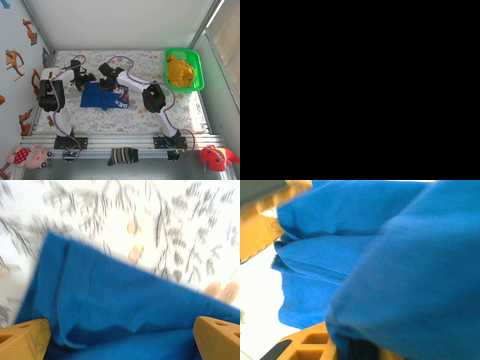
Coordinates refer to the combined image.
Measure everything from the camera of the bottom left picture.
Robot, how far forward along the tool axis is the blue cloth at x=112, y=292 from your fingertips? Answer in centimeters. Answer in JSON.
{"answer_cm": 2.2}

